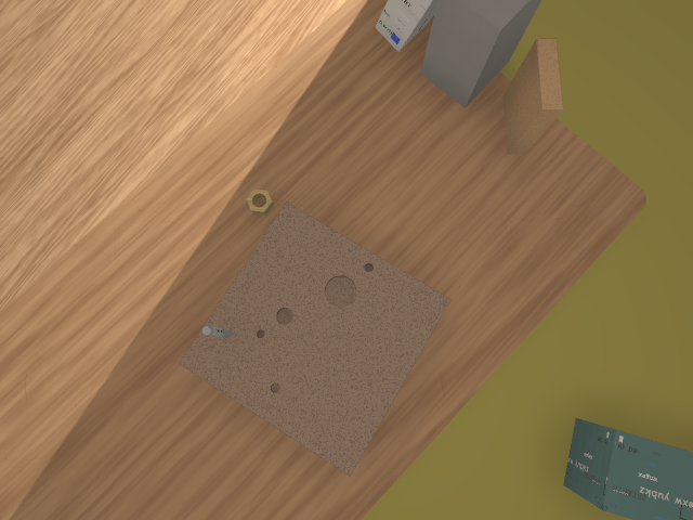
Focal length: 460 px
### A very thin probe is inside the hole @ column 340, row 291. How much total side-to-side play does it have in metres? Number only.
0.02

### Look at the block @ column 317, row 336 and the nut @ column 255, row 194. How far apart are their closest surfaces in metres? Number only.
0.02

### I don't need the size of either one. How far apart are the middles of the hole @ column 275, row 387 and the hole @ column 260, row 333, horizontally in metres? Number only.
0.04

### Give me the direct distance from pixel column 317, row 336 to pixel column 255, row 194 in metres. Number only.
0.14

